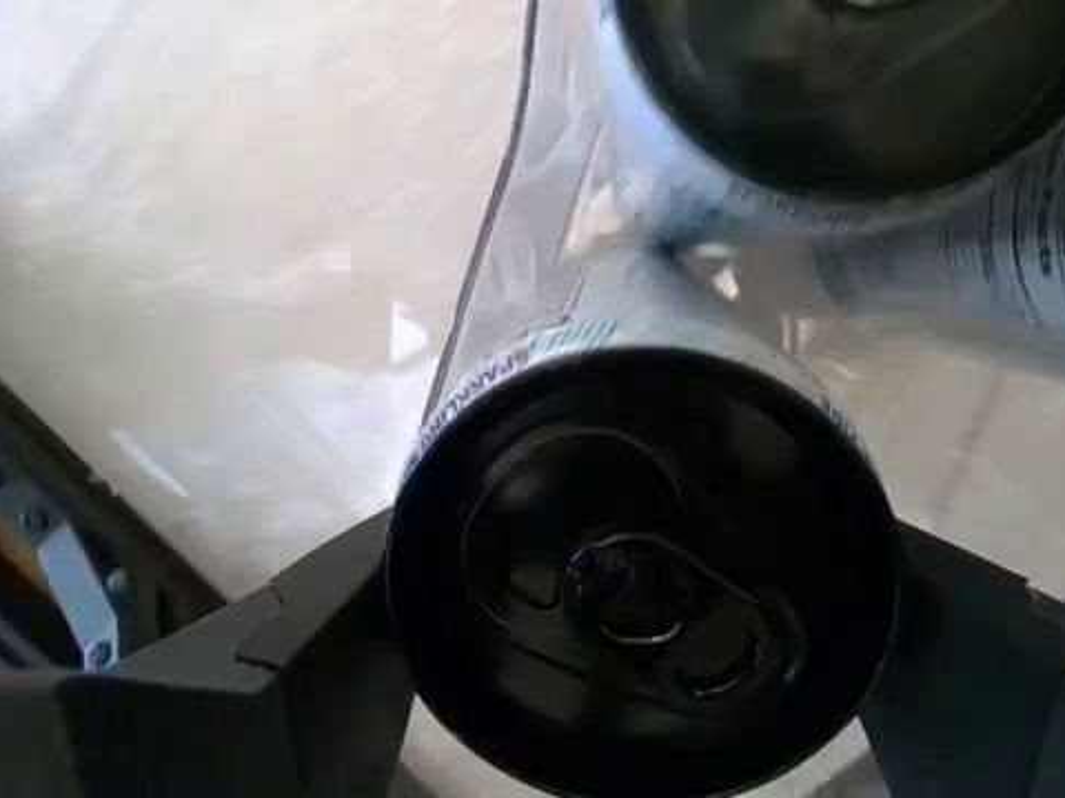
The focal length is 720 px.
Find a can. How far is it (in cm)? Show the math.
Location: (644, 544)
Edges: (480, 752), (806, 372)
Span in the image = √((806 - 480)² + (752 - 372)²) = 501 px
Actual span ≈ 6.0 cm
Distance from the camera = focal length · actual span / span in the image = 720 · 6.0 / 501 = 8.6 cm
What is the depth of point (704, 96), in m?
0.071
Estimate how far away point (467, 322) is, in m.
0.239
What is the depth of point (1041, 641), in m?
0.063
